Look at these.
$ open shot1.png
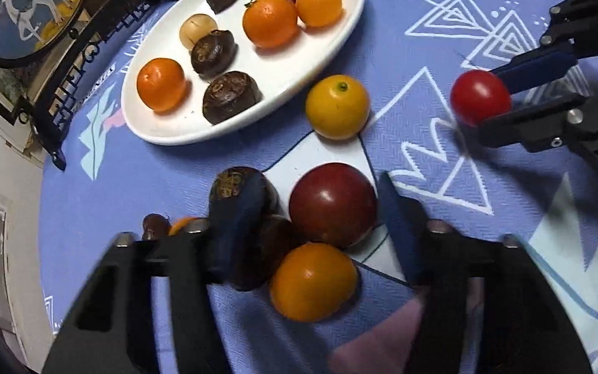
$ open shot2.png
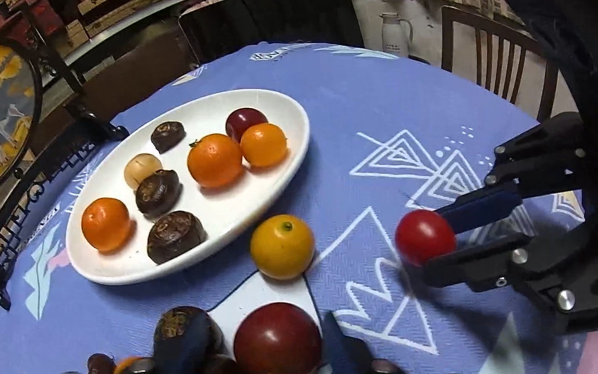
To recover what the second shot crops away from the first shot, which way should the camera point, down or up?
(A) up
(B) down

B

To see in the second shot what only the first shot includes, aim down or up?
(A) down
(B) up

A

